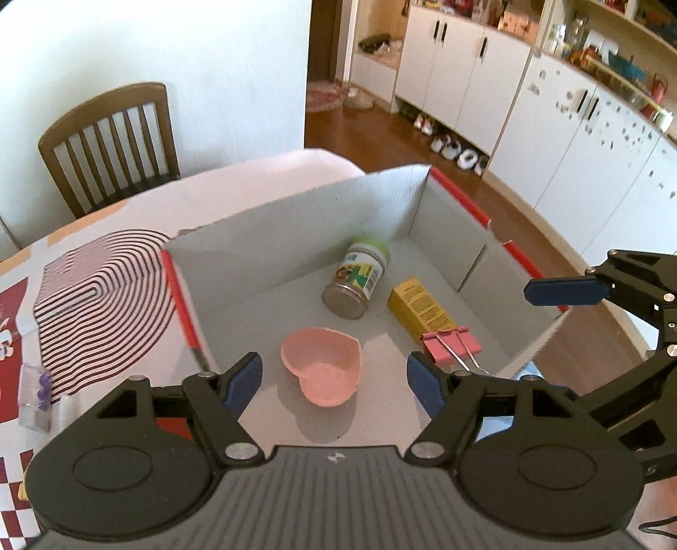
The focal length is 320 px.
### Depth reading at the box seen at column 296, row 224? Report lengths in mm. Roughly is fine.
Roughly 292 mm.

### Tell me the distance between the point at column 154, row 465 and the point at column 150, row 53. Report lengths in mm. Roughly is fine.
About 1097 mm.

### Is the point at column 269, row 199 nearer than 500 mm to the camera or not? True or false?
true

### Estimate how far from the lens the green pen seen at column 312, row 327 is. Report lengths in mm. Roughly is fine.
The camera can't see the green pen from here.

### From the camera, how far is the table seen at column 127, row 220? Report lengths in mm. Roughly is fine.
Maybe 380 mm.

